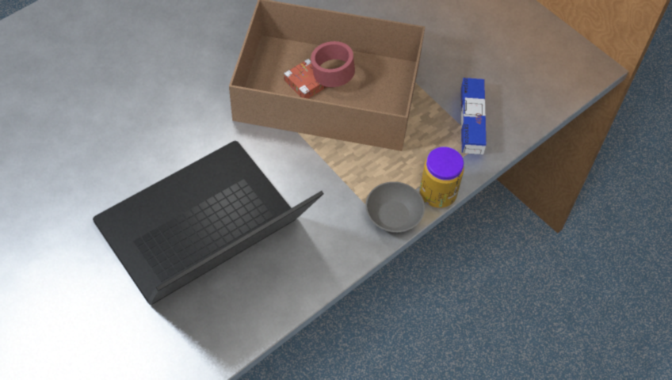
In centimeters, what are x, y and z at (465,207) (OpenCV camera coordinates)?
(39.5, 5.2, 282.9)

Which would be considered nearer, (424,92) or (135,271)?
(135,271)

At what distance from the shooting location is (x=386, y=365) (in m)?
2.543

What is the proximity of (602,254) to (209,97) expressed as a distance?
4.355ft

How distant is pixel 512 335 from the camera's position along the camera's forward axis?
2604mm

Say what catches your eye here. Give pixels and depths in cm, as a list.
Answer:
- jar [441,177]: 185.0 cm

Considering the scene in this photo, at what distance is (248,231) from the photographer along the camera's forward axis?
1.887 m

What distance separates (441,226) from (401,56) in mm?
781

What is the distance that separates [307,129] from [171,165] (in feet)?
0.990

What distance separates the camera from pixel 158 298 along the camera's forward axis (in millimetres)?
1779

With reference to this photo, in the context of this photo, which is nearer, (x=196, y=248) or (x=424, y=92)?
(x=196, y=248)

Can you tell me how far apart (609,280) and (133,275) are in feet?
4.887

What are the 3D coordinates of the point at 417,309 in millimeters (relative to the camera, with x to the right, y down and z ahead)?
(231, 341, 2637)

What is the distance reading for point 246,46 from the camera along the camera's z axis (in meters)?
2.037

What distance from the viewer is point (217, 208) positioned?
191.3 centimetres

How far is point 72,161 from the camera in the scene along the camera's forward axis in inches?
77.91

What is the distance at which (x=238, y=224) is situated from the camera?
1.894 m
